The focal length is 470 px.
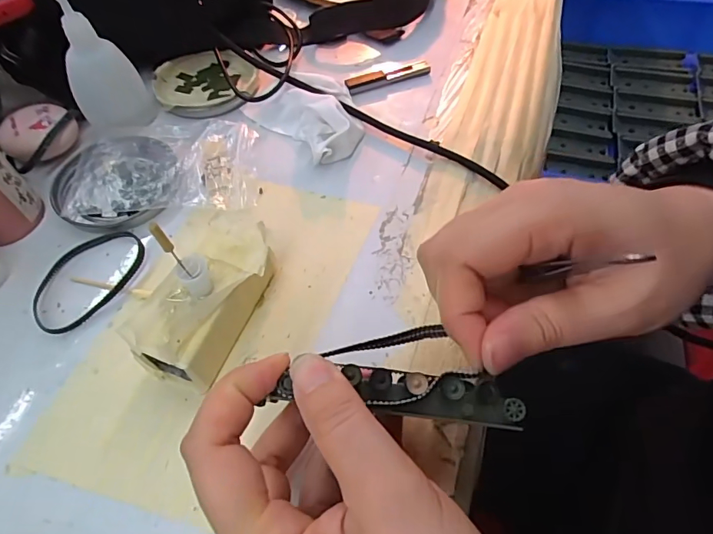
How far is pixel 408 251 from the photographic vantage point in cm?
27.3

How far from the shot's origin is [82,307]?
26.0cm

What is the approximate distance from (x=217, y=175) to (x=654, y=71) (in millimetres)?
604

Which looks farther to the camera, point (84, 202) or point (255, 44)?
point (255, 44)

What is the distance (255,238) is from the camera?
9.49 inches

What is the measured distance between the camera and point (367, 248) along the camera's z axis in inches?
10.86

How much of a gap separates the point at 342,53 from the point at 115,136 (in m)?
0.191

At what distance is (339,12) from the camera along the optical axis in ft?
1.249

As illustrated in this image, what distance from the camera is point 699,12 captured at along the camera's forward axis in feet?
1.991

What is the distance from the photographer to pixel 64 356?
0.803ft

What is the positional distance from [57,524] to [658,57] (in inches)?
30.93

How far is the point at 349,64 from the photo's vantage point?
0.381m

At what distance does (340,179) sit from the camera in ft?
1.010

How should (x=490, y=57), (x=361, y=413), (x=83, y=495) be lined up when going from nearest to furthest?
(x=361, y=413), (x=83, y=495), (x=490, y=57)

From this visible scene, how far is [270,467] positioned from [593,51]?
68.6 cm

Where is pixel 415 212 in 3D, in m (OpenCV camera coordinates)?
(0.036, -0.034, 0.289)

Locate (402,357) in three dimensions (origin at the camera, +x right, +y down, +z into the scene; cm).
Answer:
(2.3, 4.6, 23.7)

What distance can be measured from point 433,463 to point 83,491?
0.512 feet

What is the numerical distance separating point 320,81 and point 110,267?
0.639 feet

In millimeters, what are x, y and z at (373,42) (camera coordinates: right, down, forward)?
(15, -190, 394)

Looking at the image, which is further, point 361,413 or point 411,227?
point 411,227

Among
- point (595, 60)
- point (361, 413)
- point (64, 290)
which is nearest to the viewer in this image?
point (361, 413)

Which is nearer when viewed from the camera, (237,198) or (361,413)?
(361,413)
